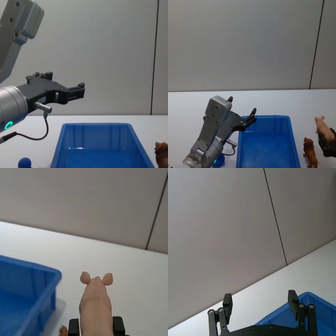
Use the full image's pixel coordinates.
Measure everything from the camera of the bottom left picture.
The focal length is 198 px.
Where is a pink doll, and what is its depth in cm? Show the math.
Pixel: (95, 304)
Edge pixels: (80, 318), (112, 318)
Size in pixels = 112 - 80 = 32 px
Actual size ≈ 2.6 cm
Depth = focal length * actual size / size in pixels = 198 * 2.6 / 32 = 16.1 cm
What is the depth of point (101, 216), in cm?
52.7
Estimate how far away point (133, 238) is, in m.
0.544
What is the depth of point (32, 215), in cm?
57.1
